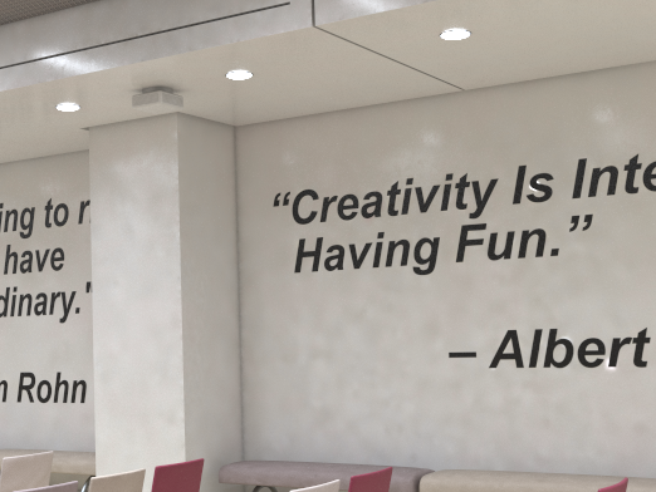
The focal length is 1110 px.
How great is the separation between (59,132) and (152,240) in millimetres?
1454

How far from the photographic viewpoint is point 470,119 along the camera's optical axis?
29.4 feet

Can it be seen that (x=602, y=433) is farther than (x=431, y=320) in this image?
No

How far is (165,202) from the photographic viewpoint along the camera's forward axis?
938 cm

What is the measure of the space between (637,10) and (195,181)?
4.06m

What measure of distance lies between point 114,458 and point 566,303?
13.2 feet

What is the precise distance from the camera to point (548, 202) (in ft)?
28.2

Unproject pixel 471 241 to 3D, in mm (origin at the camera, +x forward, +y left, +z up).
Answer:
(8890, -1128, 32)

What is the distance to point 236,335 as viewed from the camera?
32.5 ft

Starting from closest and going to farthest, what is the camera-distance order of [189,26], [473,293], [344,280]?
[189,26], [473,293], [344,280]

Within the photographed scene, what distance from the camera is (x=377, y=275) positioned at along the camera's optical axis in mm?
9293

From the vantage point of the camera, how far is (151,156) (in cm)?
948

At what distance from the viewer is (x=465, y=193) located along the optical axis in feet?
29.3

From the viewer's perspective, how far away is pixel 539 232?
28.3ft

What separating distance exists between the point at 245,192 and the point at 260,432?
214 cm

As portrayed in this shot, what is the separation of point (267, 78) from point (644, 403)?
3609 mm

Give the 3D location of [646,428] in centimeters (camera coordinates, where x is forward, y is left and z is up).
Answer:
(814, -228, -132)

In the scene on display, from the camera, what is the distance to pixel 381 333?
30.3ft

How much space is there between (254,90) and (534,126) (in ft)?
7.10

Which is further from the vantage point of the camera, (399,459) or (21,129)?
(21,129)

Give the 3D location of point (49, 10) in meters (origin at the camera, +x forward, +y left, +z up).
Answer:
(8.01, 2.01, 1.70)

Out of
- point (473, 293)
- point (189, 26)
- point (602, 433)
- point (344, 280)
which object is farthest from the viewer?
point (344, 280)

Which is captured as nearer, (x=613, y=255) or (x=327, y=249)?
(x=613, y=255)
